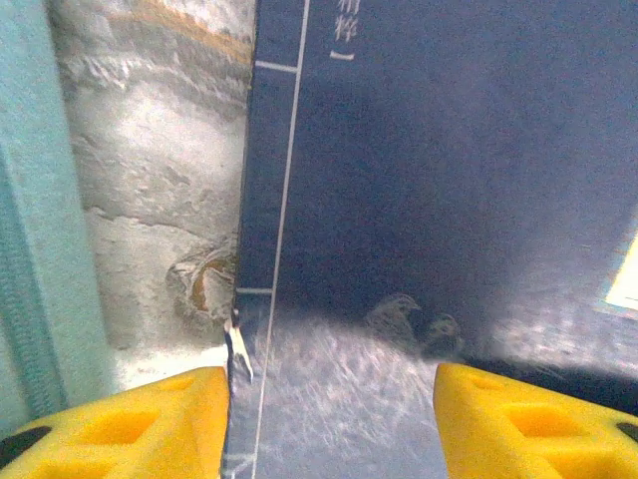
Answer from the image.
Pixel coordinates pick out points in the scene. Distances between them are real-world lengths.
direct distance the spot at pixel column 80, row 23–the spot at pixel column 621, row 368 = 6.3 inches.
the spot at pixel column 621, row 368 distance to camera = 4.3 inches.
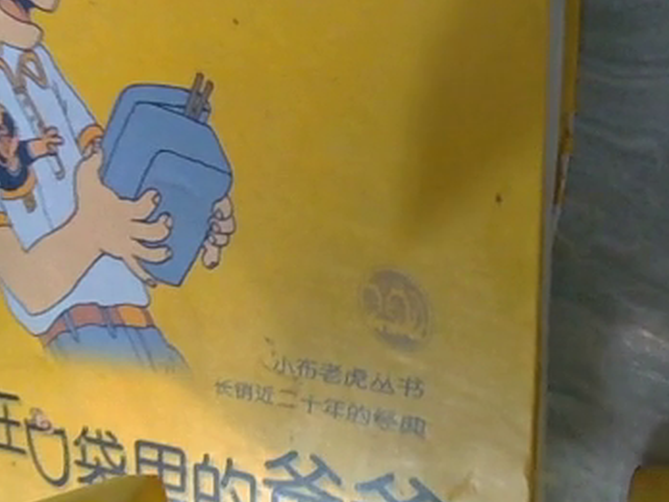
direct distance the spot at pixel column 462, row 172–the spot at pixel column 637, row 137 = 0.8 inches.
the spot at pixel column 573, row 152 distance to camera = 3.3 inches.
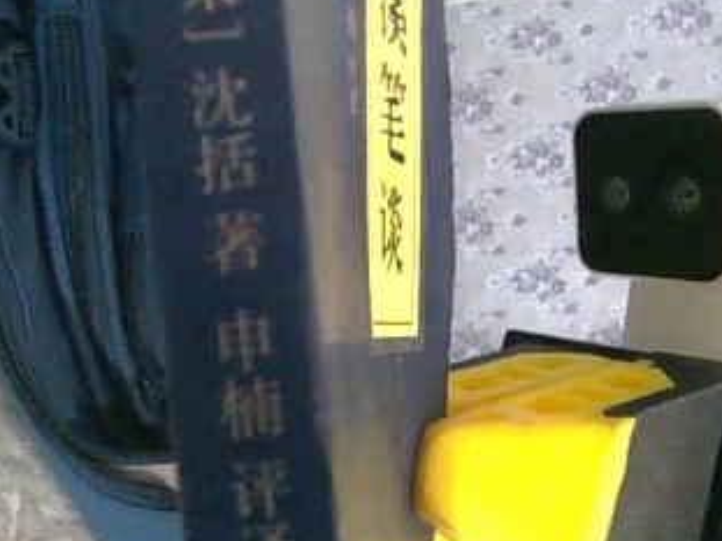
direct distance the spot at pixel column 576, row 77–the spot at pixel column 569, row 221 = 5.3 inches.
the spot at pixel column 528, row 407 distance to camera = 6.8 inches.
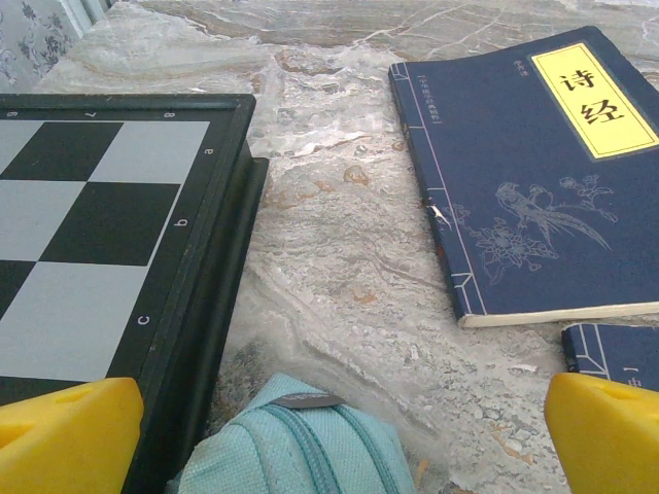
direct distance the spot at pixel column 63, row 255–the spot at pixel column 421, row 339 = 5.3 inches.
the spot at pixel column 235, row 115 distance to camera = 7.4 inches.
